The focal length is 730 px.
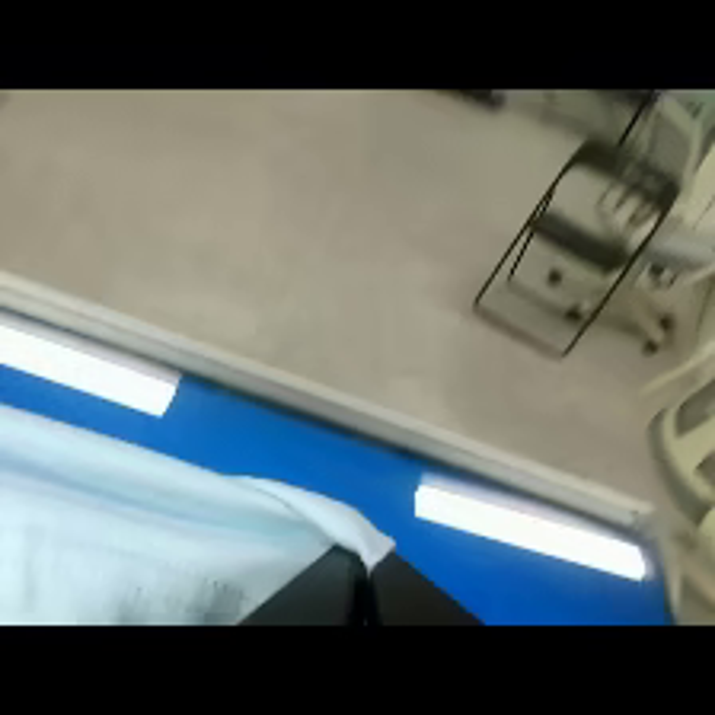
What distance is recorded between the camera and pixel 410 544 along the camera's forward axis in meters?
0.64
